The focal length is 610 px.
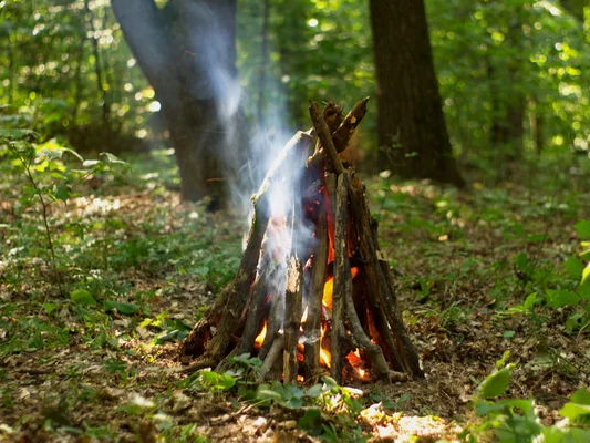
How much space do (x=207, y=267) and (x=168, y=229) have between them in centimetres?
190

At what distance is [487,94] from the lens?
12.5 meters

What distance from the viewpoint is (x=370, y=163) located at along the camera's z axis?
12046 mm

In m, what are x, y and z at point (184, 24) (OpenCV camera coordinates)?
(-1.40, -2.49, 7.78)

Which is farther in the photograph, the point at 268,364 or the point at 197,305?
the point at 197,305

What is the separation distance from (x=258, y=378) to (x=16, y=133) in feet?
8.56

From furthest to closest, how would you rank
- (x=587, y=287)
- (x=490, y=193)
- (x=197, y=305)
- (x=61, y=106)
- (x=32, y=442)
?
1. (x=490, y=193)
2. (x=61, y=106)
3. (x=197, y=305)
4. (x=587, y=287)
5. (x=32, y=442)

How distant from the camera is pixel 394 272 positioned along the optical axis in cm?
631

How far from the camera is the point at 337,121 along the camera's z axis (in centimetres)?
428

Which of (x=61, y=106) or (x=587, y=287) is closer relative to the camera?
(x=587, y=287)

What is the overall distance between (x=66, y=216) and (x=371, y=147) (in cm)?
721

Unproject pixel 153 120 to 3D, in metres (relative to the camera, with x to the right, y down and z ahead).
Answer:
(-2.88, -2.06, 12.51)

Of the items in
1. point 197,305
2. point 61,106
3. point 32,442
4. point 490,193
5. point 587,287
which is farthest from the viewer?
point 490,193

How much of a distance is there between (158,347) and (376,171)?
22.4 feet

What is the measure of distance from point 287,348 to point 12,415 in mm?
1566

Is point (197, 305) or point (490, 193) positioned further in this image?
point (490, 193)

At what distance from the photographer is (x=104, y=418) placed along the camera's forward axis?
3.24 meters

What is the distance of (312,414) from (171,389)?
90 cm

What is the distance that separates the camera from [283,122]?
12563mm

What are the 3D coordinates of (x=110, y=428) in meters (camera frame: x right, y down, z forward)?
(-0.94, 1.05, 3.12)

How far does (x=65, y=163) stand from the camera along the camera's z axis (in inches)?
370

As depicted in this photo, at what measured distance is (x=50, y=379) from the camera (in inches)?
146

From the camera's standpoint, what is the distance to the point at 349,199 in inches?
166
